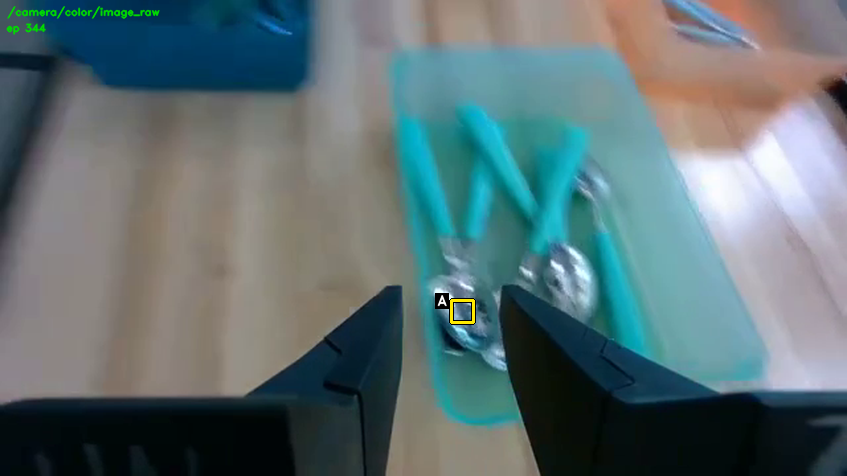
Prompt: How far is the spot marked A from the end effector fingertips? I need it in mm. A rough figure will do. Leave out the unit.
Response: 162

